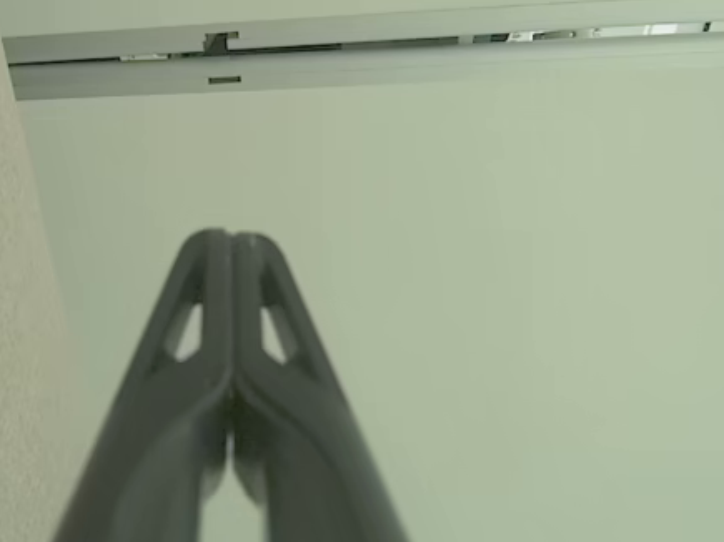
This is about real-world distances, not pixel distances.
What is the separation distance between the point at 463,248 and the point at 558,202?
0.347ft

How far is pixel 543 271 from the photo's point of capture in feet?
3.068

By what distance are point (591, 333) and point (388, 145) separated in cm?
35.1

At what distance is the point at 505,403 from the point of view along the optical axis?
41.16 inches

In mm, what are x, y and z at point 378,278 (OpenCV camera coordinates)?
(17, 7, 905)

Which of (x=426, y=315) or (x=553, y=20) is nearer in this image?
(x=553, y=20)

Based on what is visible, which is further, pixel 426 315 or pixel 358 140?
pixel 426 315

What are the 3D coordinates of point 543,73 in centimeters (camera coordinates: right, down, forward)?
(17.0, -18.9, 80.6)

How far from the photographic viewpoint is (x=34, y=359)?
46.3 centimetres

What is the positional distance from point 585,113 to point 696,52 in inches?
4.31

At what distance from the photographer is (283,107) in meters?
0.784

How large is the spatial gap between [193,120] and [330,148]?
0.138m

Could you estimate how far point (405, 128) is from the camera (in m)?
0.816

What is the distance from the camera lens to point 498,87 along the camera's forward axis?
807 mm

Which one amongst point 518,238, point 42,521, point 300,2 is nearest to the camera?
point 42,521

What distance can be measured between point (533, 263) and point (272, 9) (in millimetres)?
401

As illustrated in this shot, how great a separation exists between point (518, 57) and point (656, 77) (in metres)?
0.135

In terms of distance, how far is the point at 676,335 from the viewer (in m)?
1.016

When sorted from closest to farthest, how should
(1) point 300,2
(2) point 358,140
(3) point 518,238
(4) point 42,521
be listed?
(4) point 42,521, (1) point 300,2, (2) point 358,140, (3) point 518,238

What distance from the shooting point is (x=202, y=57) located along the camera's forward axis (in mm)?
760

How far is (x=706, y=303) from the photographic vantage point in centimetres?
99.2

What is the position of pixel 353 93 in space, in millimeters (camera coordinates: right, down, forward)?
(-8, -173, 789)

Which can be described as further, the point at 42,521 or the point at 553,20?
the point at 553,20
